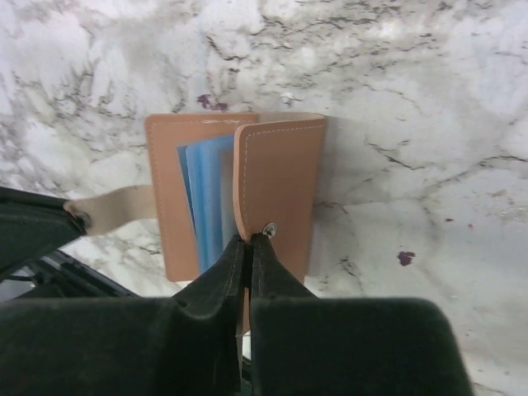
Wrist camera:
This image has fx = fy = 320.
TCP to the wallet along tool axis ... 7 mm
